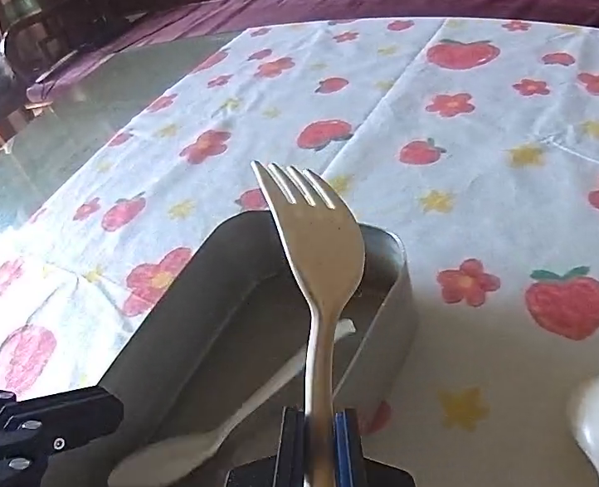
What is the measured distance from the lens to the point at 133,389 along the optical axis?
261mm

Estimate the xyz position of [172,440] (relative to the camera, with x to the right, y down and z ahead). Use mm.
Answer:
(-69, 103, 253)

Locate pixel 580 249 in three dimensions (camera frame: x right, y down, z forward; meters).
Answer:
(0.172, 0.000, 0.281)

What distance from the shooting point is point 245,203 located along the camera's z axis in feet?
1.36

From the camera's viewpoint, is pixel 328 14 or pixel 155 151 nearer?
pixel 155 151

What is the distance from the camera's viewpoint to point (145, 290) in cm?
37.3

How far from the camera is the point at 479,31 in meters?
0.55

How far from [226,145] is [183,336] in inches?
10.01

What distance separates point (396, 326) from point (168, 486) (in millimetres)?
148

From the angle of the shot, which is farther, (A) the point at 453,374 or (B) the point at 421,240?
(B) the point at 421,240

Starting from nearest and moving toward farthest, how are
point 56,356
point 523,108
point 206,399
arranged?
point 206,399 → point 56,356 → point 523,108

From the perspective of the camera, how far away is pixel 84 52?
60.97 inches

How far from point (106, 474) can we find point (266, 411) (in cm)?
9.6

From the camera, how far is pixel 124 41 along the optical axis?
1.48 metres

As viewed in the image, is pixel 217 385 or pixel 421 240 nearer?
pixel 217 385

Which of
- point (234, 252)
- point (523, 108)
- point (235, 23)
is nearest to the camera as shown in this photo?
point (234, 252)

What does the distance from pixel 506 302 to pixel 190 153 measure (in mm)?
353

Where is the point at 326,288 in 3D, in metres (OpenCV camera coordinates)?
(0.008, 0.013, 0.151)

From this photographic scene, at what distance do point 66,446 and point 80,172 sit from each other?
0.47 meters

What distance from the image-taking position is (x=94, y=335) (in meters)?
0.35

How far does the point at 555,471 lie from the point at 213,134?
0.44 meters

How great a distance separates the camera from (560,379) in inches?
8.92

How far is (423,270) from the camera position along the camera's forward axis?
0.31 meters
